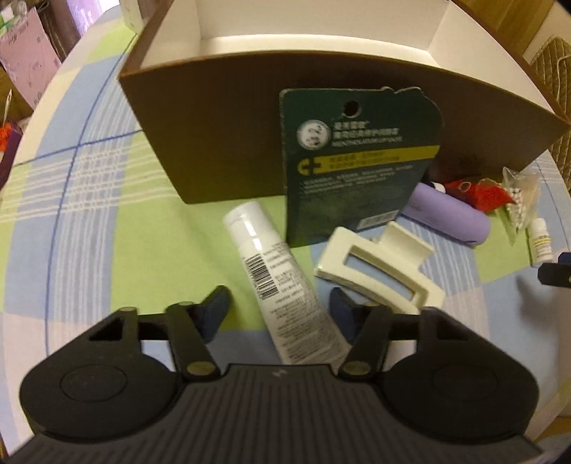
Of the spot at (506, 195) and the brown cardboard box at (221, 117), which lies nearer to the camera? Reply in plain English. Pretty sure it's the brown cardboard box at (221, 117).
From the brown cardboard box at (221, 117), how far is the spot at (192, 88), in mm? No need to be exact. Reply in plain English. 22 mm
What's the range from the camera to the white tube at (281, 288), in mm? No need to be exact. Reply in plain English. Maybe 147 mm.
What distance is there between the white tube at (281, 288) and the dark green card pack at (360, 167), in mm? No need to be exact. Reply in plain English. Looks like 78 mm.
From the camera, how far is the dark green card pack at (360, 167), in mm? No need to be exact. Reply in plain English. About 128 mm.
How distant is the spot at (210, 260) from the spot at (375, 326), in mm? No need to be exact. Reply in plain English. Just about 121 mm.
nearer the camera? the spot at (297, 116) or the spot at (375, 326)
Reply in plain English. That's the spot at (375, 326).
